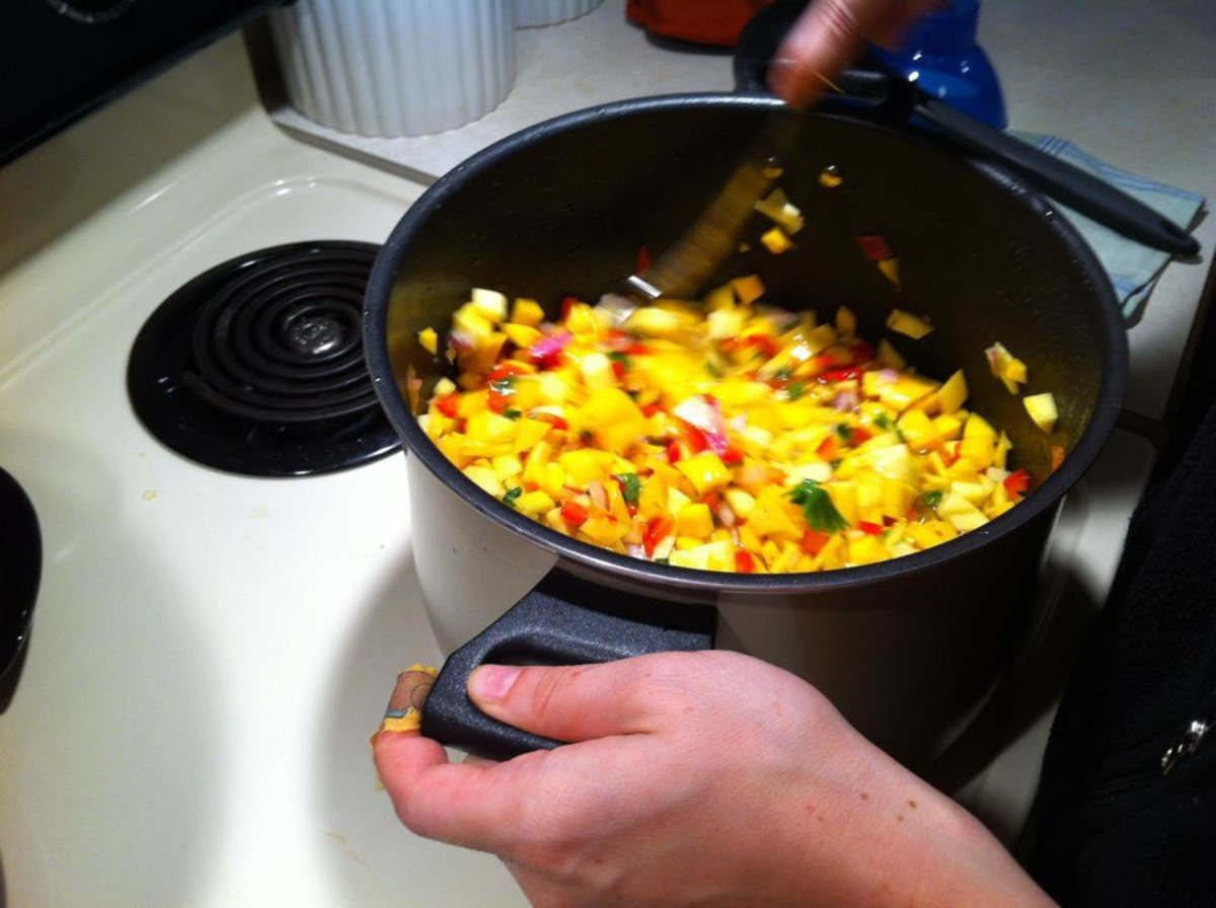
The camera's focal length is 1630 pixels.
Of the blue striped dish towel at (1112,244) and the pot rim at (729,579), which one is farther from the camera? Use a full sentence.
Of the two, the pot rim at (729,579) and the blue striped dish towel at (1112,244), the farther is the blue striped dish towel.
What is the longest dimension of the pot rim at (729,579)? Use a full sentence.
The estimate for the length of the pot rim at (729,579) is 0.22m.
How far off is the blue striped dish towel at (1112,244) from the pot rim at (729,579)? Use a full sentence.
The segment joining the pot rim at (729,579) and the blue striped dish towel at (1112,244) has a length of 0.31m.
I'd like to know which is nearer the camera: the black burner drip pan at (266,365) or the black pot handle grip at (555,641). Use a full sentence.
Comparing the black burner drip pan at (266,365) with the black pot handle grip at (555,641), the nearer to the camera is the black pot handle grip.
